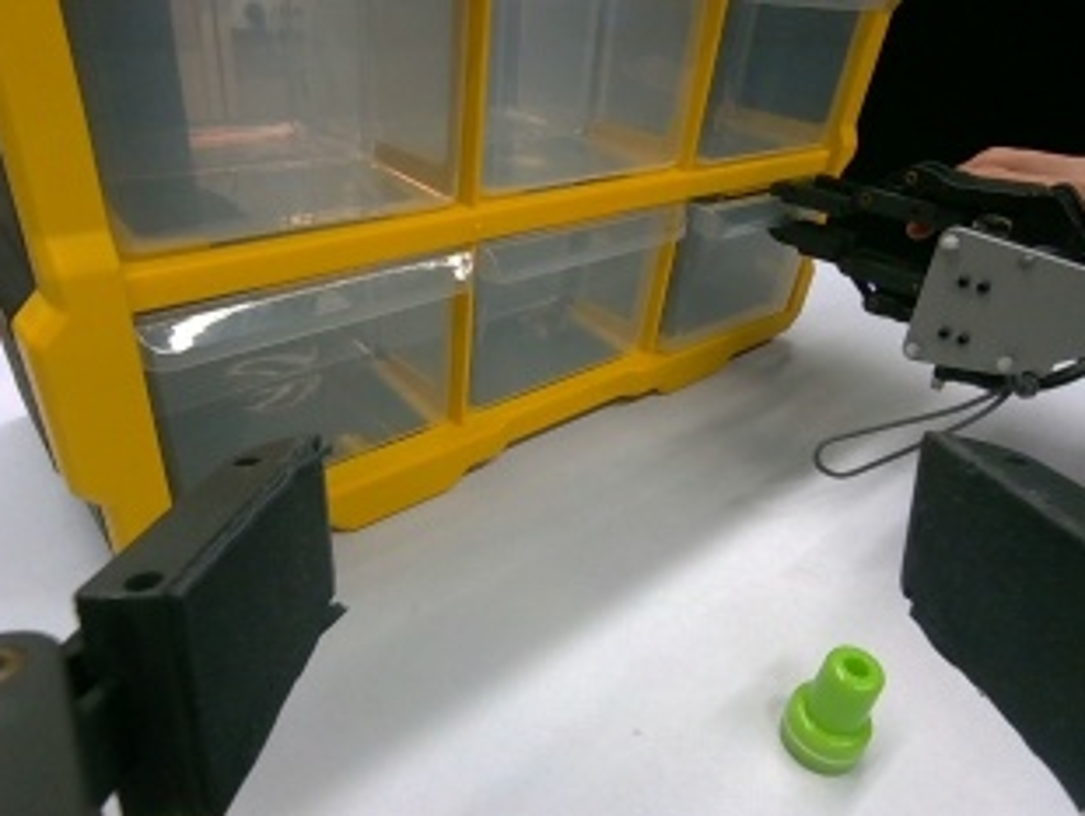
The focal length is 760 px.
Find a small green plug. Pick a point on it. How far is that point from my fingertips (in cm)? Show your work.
Where the fingertips would meet: at (625, 471), depth ≈ 11.4 cm
Small green plug: at (838, 712), depth ≈ 22.7 cm
Ahead = object depth − fingertip depth = 22.7 − 11.4 = 11.3 cm
Right of the fingertips ≈ 7.4 cm
Down from the fingertips ≈ 8.0 cm
Straight-line distance = √(ahead² + right² + down²) = √(11.3² + 7.4² + 8.0²) = 15.7 cm
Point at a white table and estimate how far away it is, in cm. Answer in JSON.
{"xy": [572, 527], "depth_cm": 31.7}
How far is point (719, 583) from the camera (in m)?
0.302
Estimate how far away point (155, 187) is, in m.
0.199
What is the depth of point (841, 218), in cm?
37.4
